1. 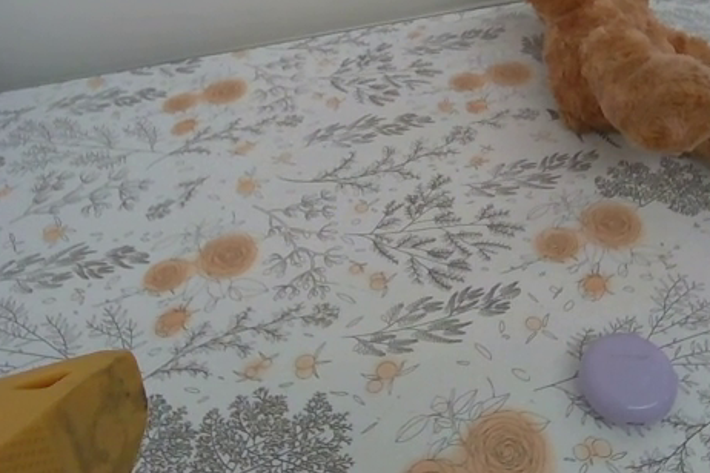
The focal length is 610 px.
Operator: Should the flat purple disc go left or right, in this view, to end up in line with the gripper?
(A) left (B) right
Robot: A
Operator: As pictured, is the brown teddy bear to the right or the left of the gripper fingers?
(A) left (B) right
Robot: B
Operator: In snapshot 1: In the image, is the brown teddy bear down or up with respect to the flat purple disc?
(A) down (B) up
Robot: B
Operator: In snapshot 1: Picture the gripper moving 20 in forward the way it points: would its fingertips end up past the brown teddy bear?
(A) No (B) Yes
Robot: B
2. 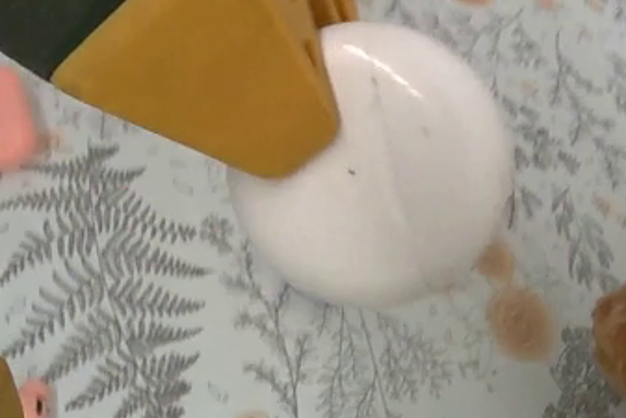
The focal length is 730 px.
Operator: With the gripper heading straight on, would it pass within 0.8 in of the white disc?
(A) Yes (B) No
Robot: A
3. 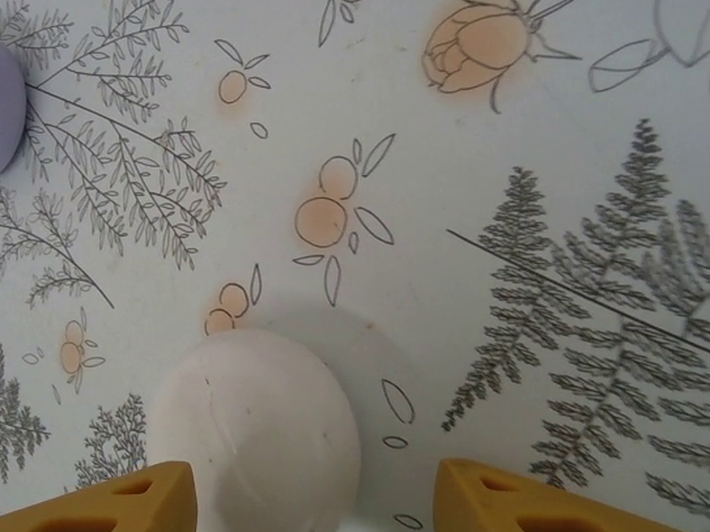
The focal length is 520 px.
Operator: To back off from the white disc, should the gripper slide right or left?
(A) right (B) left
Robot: A
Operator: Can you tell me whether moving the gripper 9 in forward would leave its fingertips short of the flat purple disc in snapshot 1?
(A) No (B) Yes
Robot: A
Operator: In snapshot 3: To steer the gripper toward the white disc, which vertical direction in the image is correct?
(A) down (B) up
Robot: B
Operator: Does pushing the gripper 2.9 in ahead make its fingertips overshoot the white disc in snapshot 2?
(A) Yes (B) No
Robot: A
